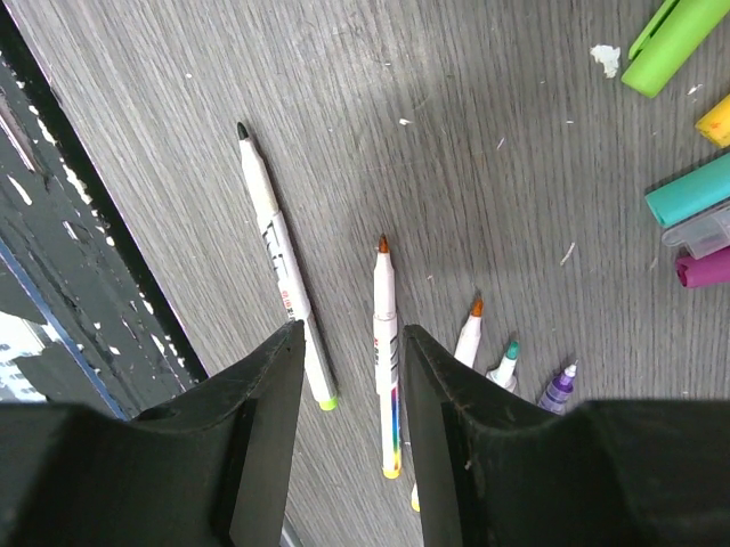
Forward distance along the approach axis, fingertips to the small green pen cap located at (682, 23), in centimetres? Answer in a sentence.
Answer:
Looking down the gripper's axis, the fingertips are behind the small green pen cap located at (682, 23) by 4.5 centimetres.
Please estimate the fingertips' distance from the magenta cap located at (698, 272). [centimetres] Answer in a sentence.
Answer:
Distance from the claw tips to the magenta cap located at (698, 272) is estimated at 11.8 centimetres.
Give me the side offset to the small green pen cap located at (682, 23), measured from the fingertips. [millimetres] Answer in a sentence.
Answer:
Centering the tool tip on the small green pen cap located at (682, 23) calls for a sideways translation of 88 millimetres to the right.
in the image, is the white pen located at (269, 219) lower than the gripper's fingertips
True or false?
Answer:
False.
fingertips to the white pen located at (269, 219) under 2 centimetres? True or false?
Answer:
false
